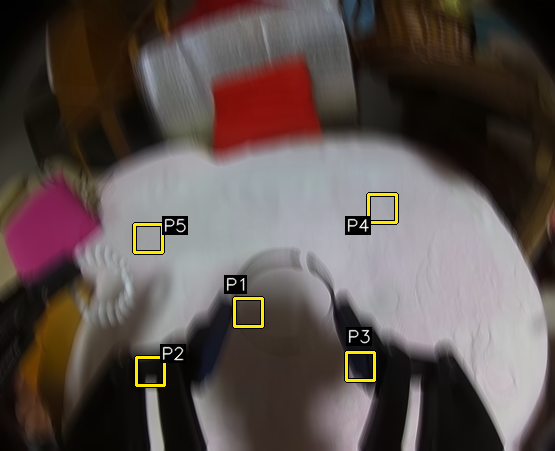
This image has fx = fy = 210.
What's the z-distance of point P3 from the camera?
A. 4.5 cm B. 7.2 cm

B.

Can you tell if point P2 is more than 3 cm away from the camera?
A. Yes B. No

A.

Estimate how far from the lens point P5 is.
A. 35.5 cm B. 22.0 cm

A.

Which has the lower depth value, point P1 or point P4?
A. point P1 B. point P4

A.

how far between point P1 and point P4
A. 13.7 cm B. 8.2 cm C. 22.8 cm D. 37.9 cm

C.

